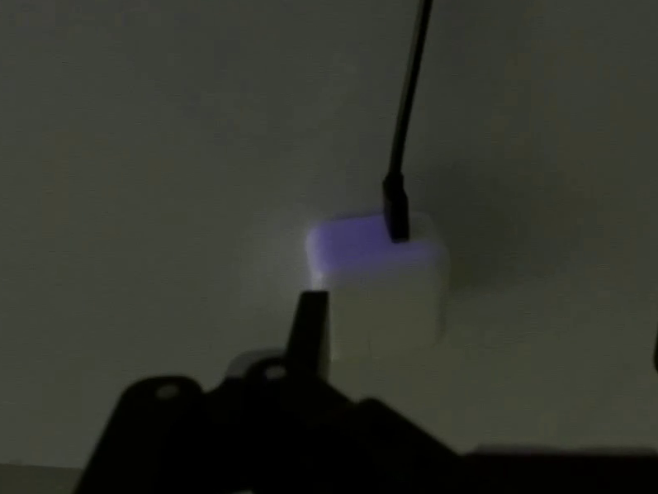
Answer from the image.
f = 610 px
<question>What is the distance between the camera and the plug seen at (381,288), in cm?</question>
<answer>19.6 cm.</answer>
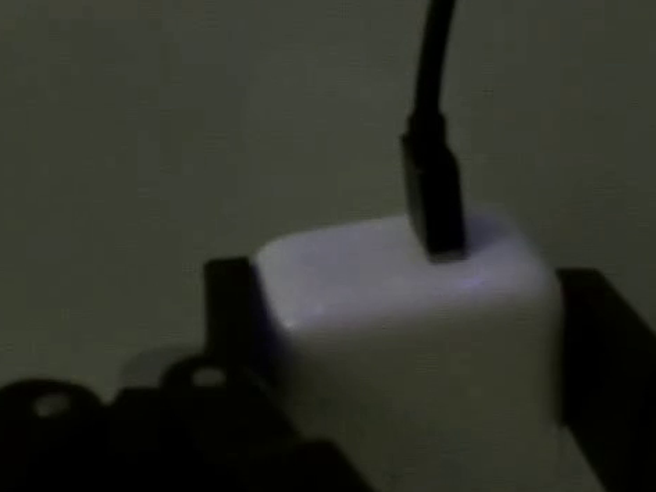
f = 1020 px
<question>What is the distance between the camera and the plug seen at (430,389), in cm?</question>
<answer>15.7 cm.</answer>
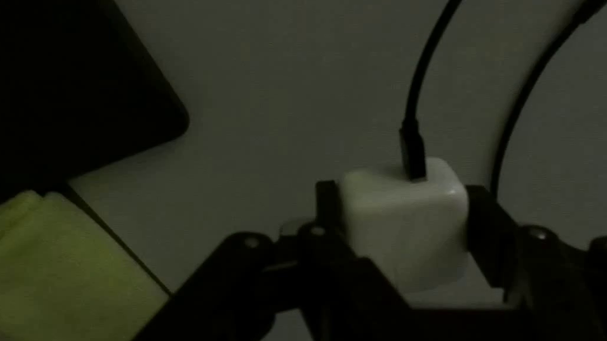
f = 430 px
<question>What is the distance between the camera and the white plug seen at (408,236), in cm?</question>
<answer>14.9 cm.</answer>
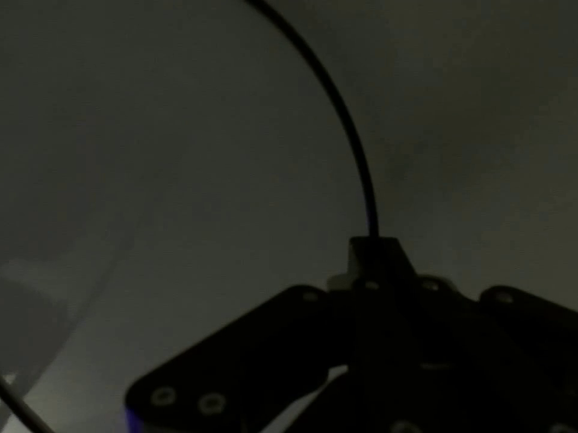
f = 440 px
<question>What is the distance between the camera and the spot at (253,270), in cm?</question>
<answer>19.8 cm.</answer>
